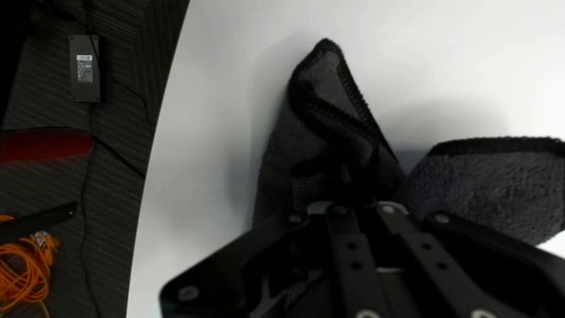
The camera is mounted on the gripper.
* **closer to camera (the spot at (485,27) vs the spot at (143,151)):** the spot at (485,27)
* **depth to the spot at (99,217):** 110.6 centimeters
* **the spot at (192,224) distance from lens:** 19.4 centimeters
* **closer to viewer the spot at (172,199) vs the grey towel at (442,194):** the grey towel at (442,194)
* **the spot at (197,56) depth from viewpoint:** 18.2 centimeters
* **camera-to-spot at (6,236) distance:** 80.0 centimeters
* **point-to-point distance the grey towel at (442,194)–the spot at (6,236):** 101.5 centimeters
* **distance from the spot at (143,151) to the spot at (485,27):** 104.8 centimeters
